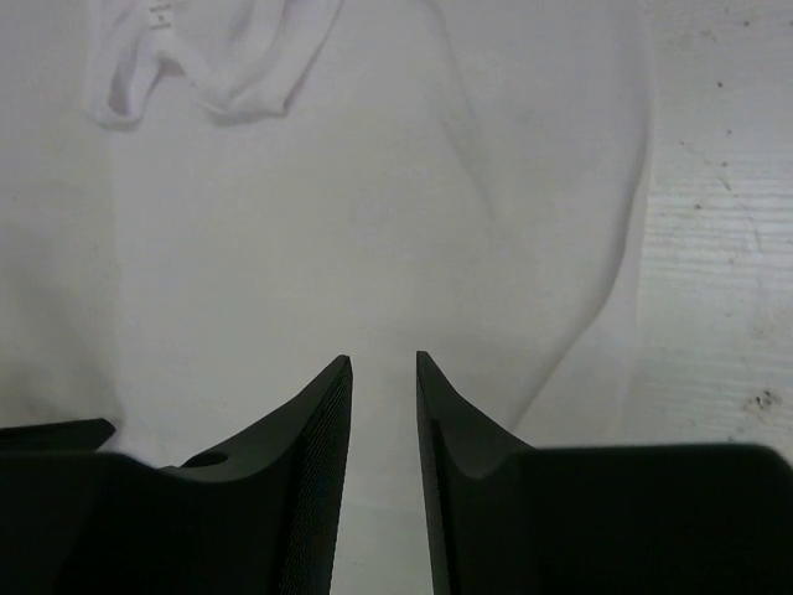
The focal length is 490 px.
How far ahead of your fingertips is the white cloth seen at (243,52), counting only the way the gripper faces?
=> 221 mm
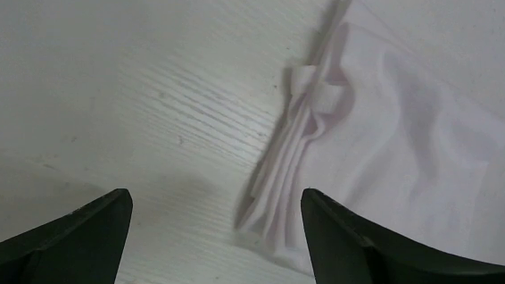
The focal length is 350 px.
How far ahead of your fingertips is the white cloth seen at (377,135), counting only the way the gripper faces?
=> 65 mm
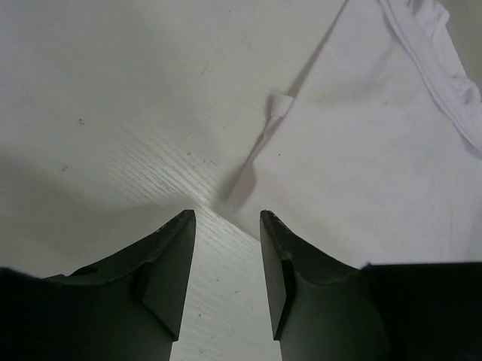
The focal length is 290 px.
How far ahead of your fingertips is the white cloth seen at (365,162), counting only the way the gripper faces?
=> 103 mm
